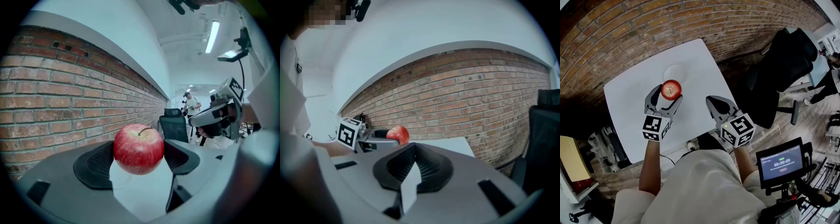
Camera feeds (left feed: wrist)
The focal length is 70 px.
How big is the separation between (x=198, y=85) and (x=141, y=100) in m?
3.414

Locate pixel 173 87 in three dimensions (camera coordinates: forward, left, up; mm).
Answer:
(2788, -1579, 1111)

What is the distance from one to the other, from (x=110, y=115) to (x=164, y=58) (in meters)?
2.319

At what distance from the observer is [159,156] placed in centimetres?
6.8

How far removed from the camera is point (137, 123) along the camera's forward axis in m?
0.758

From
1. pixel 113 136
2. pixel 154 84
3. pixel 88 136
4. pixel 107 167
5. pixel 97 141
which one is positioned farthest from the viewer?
pixel 154 84

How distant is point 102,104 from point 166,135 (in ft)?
3.048

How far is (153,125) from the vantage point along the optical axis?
4.222 feet

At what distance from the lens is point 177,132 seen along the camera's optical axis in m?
0.952

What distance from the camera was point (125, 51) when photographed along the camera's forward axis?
328 millimetres

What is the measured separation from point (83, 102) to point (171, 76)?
3497mm

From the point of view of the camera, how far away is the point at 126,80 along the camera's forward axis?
0.565 m

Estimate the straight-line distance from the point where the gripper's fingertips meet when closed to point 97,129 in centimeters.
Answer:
37.0

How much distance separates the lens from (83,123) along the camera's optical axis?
0.289 m

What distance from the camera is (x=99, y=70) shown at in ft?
1.110

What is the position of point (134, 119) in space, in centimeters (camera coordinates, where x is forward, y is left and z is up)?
(70.1, 5.4, -8.8)

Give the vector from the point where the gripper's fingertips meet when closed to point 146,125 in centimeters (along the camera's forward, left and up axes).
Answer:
(88.2, -10.2, -15.2)

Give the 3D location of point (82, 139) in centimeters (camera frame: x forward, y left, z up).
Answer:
(27.9, 30.9, -15.5)

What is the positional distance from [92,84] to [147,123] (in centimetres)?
87.3

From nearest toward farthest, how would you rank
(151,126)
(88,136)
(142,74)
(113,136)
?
(88,136) → (113,136) → (142,74) → (151,126)

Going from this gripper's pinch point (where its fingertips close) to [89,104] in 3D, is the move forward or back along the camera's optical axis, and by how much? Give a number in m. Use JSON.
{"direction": "forward", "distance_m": 0.202}

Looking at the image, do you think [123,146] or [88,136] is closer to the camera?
[123,146]

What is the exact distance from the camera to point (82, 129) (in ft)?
0.930

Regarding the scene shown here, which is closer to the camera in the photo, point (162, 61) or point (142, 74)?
point (142, 74)

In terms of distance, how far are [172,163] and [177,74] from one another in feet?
11.958

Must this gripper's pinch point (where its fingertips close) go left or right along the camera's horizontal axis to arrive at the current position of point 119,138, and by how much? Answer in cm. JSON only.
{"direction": "left", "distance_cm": 3.2}

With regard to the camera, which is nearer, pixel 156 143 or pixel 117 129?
pixel 156 143
